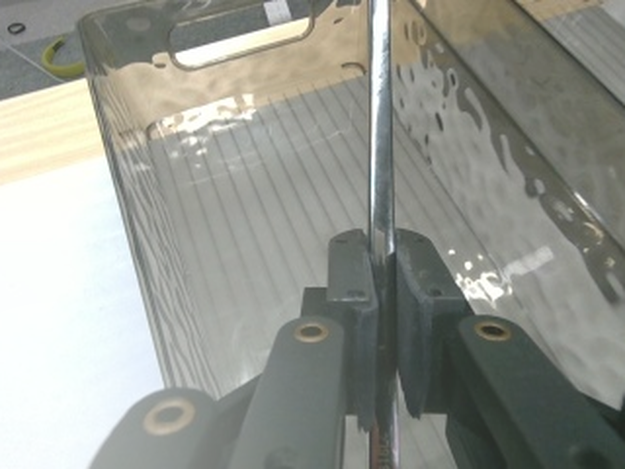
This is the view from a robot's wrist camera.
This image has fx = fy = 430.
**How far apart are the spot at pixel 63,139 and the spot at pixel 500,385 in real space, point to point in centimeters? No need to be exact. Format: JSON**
{"value_cm": 29}

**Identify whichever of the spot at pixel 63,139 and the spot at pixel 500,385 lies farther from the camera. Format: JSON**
{"value": "spot at pixel 63,139"}

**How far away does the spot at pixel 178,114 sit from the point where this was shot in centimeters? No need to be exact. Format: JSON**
{"value_cm": 27}

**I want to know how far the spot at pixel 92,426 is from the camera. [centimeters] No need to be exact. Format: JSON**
{"value_cm": 19}

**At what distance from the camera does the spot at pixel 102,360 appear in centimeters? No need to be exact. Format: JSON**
{"value_cm": 20}

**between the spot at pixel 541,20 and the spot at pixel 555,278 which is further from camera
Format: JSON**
{"value": "spot at pixel 541,20"}

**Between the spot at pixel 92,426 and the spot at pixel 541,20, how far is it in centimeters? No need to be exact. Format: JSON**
{"value_cm": 38}

